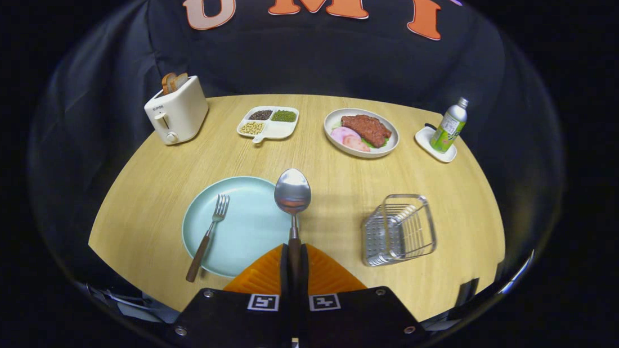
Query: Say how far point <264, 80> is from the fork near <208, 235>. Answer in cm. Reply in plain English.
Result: Looks like 68.2 cm.
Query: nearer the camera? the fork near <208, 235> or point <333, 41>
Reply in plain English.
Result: That would be the fork near <208, 235>.
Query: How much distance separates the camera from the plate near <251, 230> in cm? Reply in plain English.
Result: Looks like 28.2 cm.
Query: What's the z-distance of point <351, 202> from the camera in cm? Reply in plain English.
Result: 33.4 cm, roughly.
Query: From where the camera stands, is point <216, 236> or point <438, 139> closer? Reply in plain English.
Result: The nearer one is point <216, 236>.
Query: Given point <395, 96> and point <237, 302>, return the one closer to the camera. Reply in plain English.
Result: Point <237, 302> is closer.
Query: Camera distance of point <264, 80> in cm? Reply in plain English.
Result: Depth: 64.4 cm.
